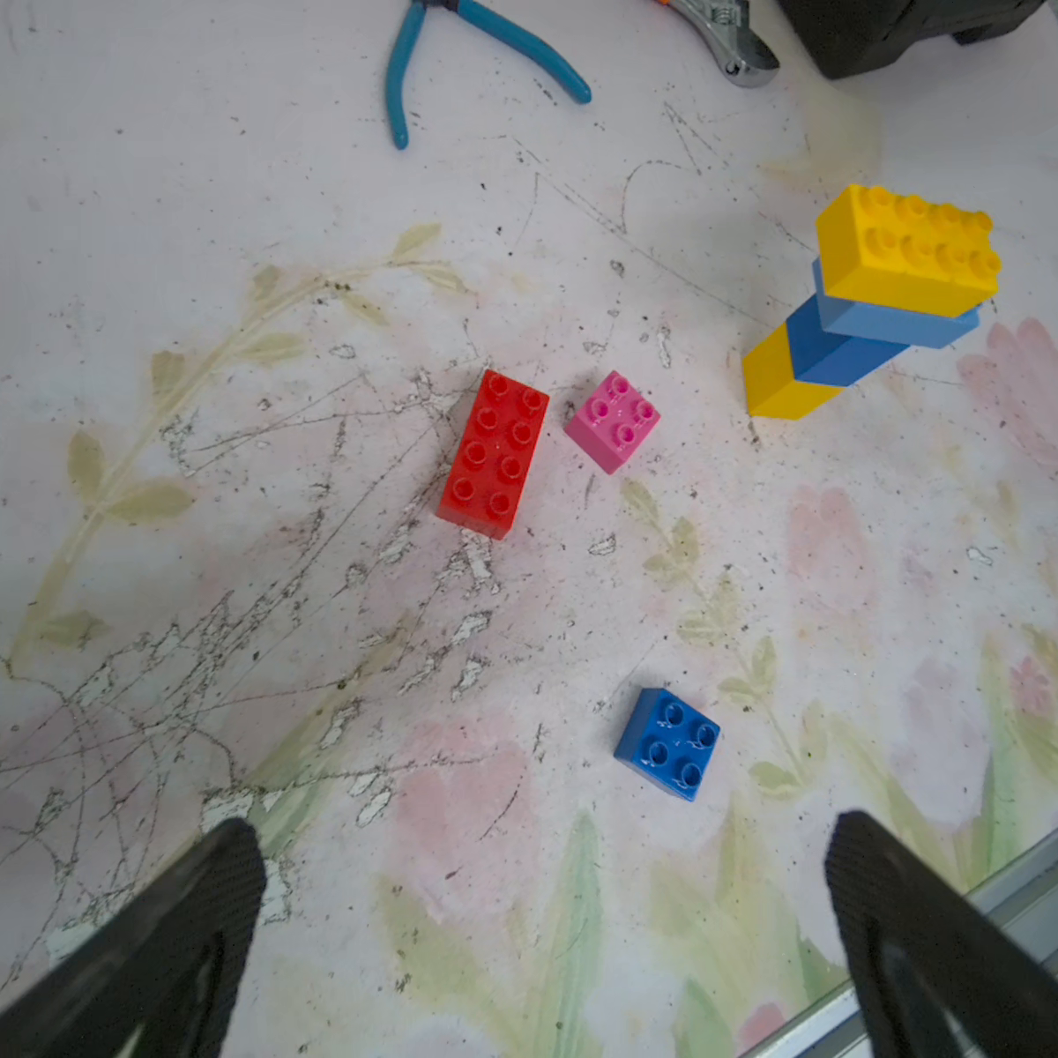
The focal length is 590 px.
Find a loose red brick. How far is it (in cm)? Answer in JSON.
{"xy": [496, 454], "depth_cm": 25.7}
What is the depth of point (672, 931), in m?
0.246
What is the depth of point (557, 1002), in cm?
22.8
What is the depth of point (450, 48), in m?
0.330
